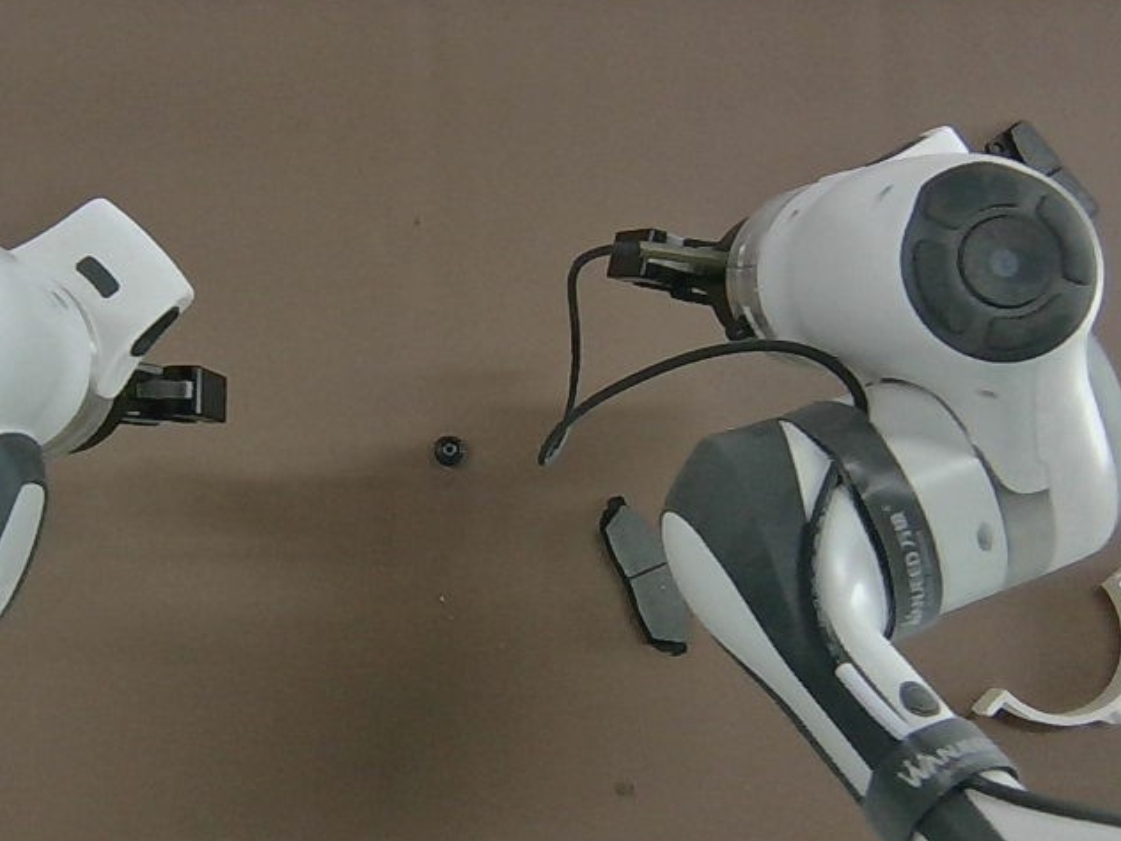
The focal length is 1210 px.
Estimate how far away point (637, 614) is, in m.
0.862
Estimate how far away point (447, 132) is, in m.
0.919
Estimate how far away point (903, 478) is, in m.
0.449
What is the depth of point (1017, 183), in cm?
41.2
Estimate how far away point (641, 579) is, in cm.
85.9
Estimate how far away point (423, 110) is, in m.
0.922
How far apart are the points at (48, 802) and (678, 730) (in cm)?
44.4
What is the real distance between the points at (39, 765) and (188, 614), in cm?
14.7
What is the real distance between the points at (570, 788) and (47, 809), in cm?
36.6
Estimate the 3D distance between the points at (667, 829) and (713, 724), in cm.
7.9
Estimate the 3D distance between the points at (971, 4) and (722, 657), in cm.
53.5
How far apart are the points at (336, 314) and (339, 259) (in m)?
0.042
